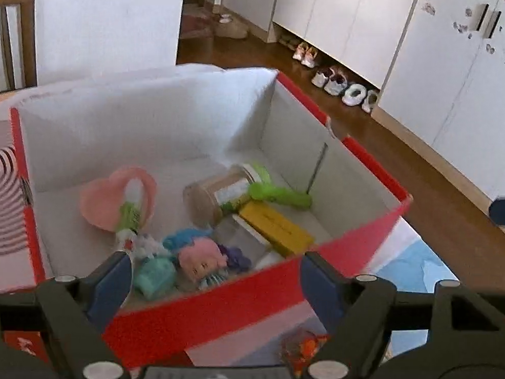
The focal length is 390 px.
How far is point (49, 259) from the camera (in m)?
0.31
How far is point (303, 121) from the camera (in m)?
0.38
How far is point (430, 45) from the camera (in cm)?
164.7
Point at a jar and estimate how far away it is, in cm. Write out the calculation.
Location: (215, 196)
Opposite edges: (188, 210), (268, 175)
Apparent size = √((268 - 188)² + (210 - 175)²) = 87 px
True size ≈ 8.3 cm
Depth = focal length × true size / apparent size = 390 × 8.3 / 87 = 37.2 cm
